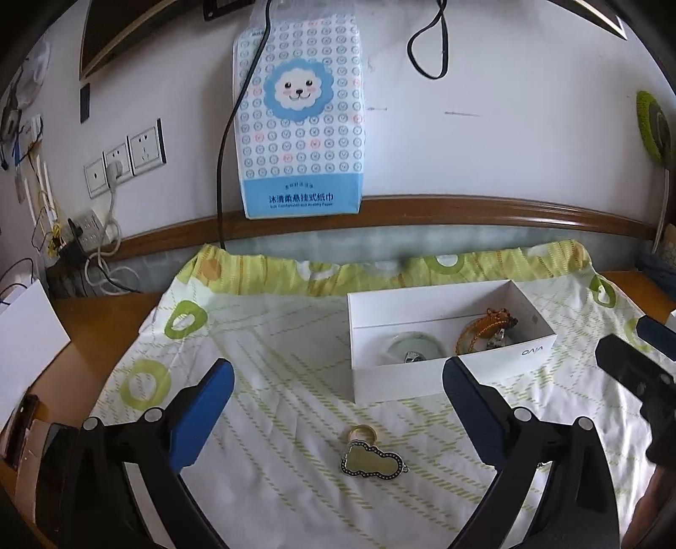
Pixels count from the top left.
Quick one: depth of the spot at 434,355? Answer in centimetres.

Somewhere near 22.5 centimetres.

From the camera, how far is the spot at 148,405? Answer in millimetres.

Its depth is about 184 millimetres.

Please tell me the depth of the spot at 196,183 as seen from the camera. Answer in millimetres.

Roughly 356 millimetres from the viewpoint.

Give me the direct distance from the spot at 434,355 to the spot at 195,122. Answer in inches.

Just about 18.1 inches.

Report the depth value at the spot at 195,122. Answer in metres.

Close to 0.305 metres.

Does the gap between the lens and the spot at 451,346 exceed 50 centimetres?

No.

